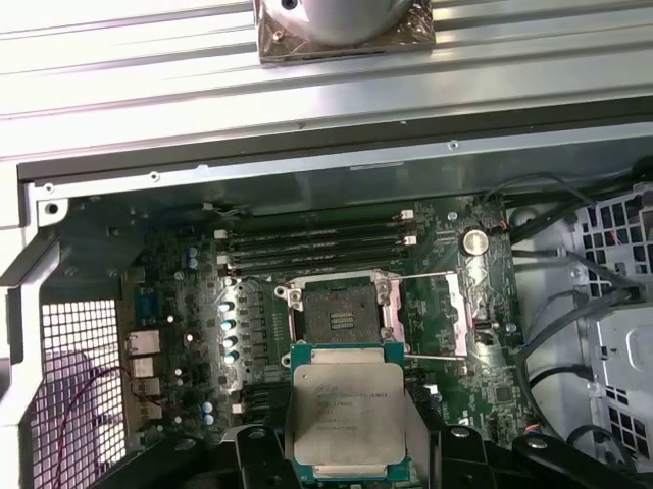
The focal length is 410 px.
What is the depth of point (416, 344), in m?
0.323
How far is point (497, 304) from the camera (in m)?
0.324
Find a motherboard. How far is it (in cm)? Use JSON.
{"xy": [237, 287], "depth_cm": 32.9}
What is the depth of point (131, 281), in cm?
30.9
